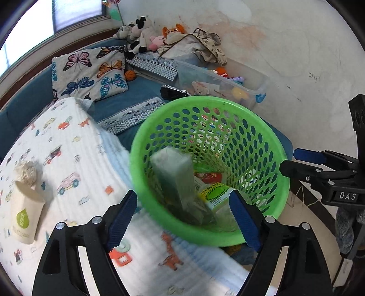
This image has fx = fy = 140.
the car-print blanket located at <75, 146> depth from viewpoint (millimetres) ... 199
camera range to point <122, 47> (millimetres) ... 789
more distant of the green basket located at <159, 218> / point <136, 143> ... point <136, 143>
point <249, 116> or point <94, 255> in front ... point <94, 255>
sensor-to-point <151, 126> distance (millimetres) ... 227
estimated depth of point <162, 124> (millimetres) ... 250
